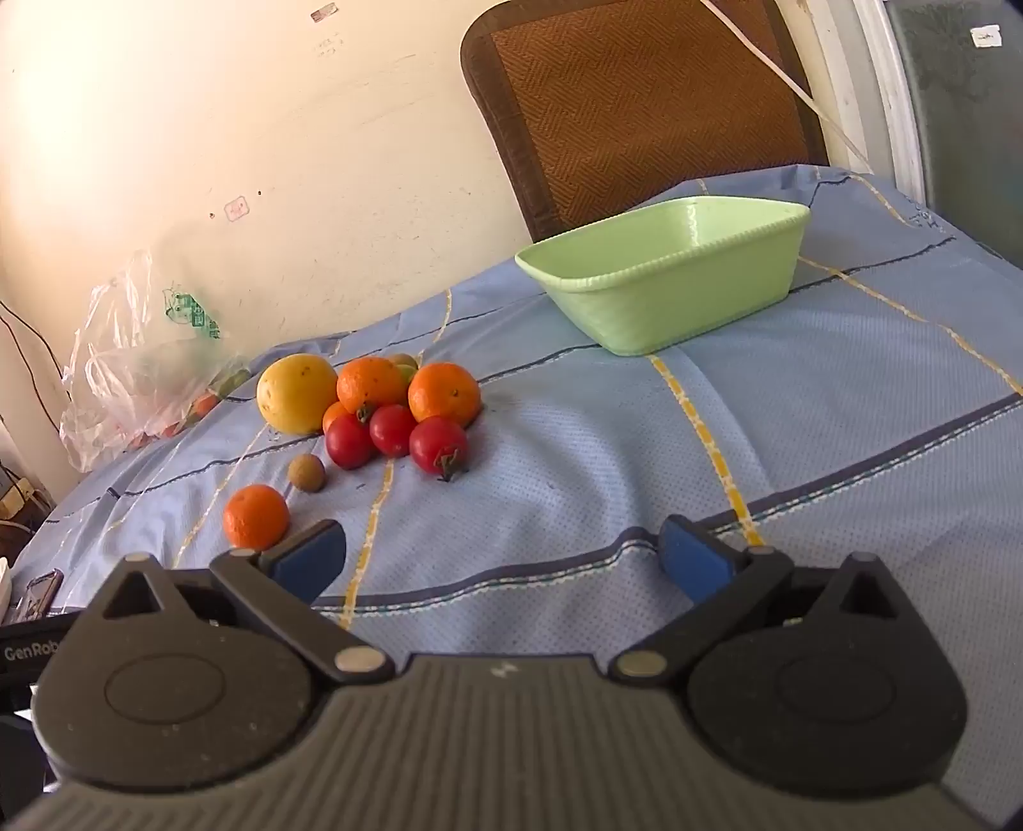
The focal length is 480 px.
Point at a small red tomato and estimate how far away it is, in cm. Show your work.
Position in the image: (438, 445)
Opposite edges: (411, 432), (467, 460)
Apparent size = sqrt((467 - 411)^2 + (460 - 432)^2) = 63 px
Physical size ≈ 2.9 cm
Distance = focal length * physical size / apparent size = 480 * 2.9 / 63 = 22.1 cm
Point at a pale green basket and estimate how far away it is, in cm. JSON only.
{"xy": [648, 278], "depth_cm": 20.6}
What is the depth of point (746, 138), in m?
0.399
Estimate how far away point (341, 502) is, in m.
0.227
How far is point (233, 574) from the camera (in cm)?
7.6
